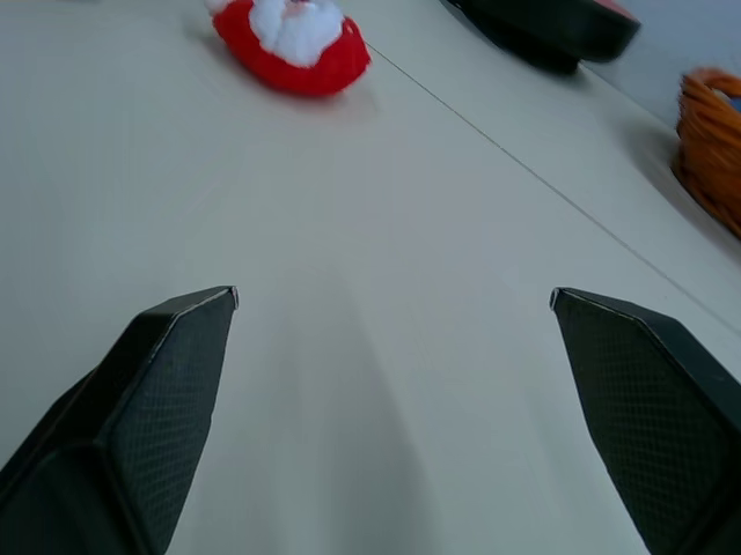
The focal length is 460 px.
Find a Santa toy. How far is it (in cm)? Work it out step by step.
Location: (299, 45)
Edges: (229, 48), (366, 48)
Size in the image = 366 - 229 = 137 px
Real size ~ 6.9 cm
Distance = focal length * real size / size in the image = 460 * 6.9 / 137 = 23.2 cm
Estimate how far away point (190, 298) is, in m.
0.09
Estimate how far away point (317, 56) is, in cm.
22.6
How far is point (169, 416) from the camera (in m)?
0.07
